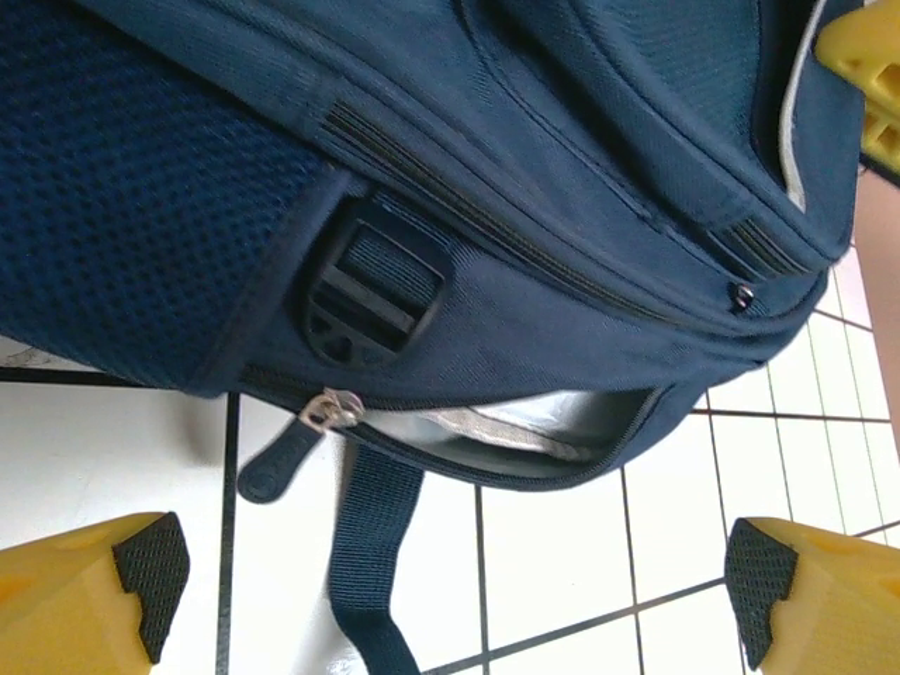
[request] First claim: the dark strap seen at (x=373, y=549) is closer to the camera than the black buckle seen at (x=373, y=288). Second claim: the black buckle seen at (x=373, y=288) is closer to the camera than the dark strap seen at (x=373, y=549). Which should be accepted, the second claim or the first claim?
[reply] The second claim
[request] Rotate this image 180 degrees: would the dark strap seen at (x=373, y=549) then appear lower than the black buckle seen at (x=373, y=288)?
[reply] No
